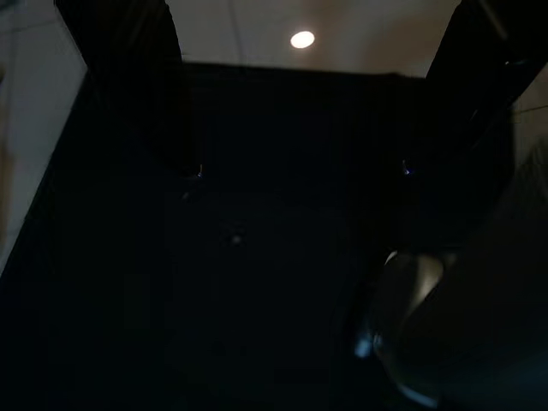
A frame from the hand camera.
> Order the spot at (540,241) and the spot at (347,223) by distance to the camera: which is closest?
the spot at (540,241)
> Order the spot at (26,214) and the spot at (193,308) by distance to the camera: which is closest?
the spot at (193,308)
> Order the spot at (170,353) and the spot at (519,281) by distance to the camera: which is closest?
the spot at (519,281)
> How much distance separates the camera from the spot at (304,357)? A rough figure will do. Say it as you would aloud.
twenty-one inches
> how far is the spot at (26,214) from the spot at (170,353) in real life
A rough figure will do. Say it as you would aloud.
sixteen inches
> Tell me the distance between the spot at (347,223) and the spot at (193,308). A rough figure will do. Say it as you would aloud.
twelve inches
